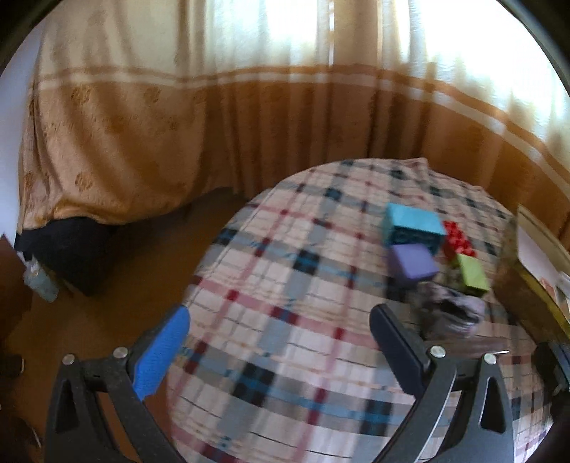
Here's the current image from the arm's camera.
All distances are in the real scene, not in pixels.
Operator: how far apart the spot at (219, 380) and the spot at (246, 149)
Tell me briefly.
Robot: 1.042 m or so.
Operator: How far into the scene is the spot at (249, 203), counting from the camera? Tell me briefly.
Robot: Looks like 0.241 m.
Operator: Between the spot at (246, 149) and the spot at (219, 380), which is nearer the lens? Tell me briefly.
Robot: The spot at (219, 380) is nearer.
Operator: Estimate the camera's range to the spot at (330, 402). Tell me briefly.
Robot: It's 0.105 m away.
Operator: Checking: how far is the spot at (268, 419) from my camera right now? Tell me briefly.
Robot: 0.095 m, roughly.
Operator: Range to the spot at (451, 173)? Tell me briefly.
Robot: Maybe 0.443 m.
